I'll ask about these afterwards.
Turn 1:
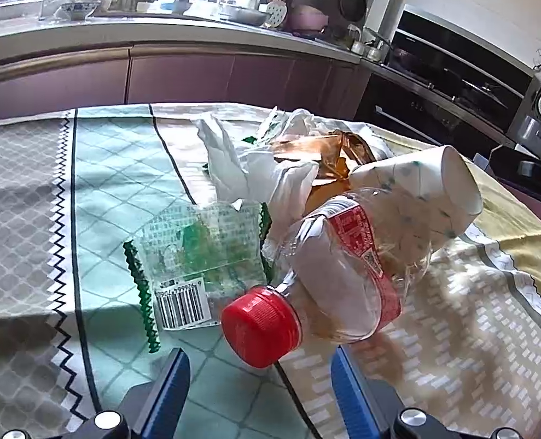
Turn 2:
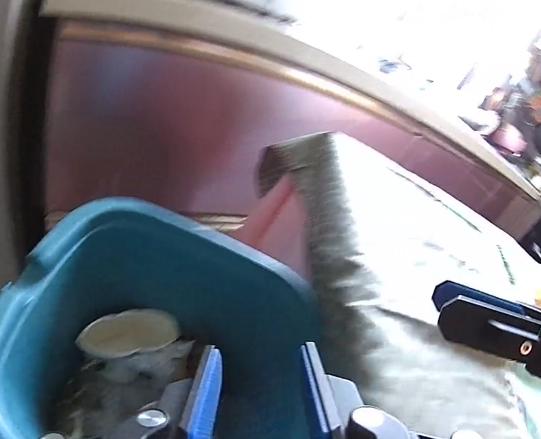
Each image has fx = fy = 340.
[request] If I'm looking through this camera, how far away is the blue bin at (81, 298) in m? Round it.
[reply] approximately 0.24 meters
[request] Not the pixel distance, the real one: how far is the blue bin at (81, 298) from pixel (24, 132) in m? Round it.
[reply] approximately 0.30 meters
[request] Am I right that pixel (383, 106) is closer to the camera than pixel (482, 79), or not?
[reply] yes
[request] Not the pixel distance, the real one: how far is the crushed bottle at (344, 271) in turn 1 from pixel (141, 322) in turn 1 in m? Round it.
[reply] approximately 0.10 meters
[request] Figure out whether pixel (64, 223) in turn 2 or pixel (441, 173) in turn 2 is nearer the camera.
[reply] pixel (64, 223) in turn 2
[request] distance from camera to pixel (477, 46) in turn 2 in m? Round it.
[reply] approximately 1.47 meters
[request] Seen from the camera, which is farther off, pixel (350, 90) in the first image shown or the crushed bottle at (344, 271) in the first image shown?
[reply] pixel (350, 90) in the first image shown
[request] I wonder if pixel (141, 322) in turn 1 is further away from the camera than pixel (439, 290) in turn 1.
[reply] no
